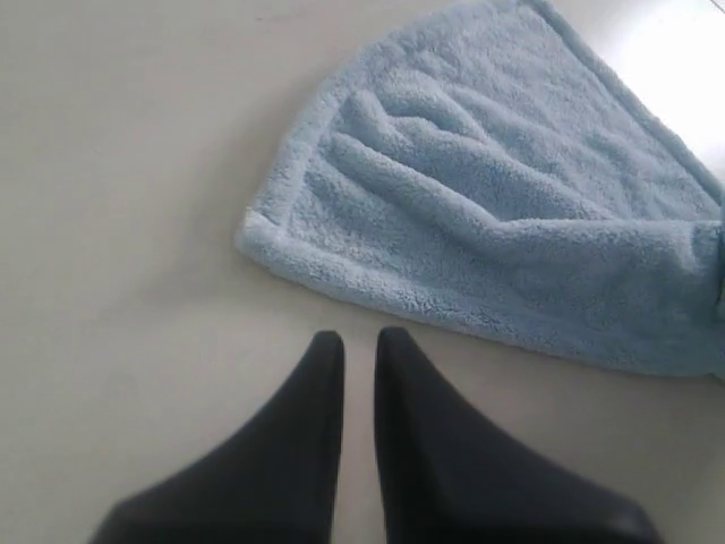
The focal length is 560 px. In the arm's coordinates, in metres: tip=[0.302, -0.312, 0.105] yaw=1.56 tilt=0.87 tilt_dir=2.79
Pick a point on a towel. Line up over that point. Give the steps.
Towel: pixel (487, 215)
Where the gripper would land: (254, 449)
Gap right in the image ≈ 0.111 m
Gap up in the image ≈ 0.118 m
Image right, in the arm's axes = (cos(yaw), sin(yaw)) = (cos(1.56), sin(1.56)) = (0.011, 1.000)
Image up, in the arm's axes = (-sin(yaw), cos(yaw)) = (-1.000, 0.011)
Move = gap right · image right + gap up · image up = 0.111 · (0.011, 1.000) + 0.118 · (-1.000, 0.011) = (-0.117, 0.112) m
Goal = tip + move = (0.302, -0.312) + (-0.117, 0.112) = (0.185, -0.200) m
Length of the move = √((-0.117)² + 0.112²) = 0.162 m
Lined up before the move (within 0.02 m)? 0.162 ≥ 0.02, so no
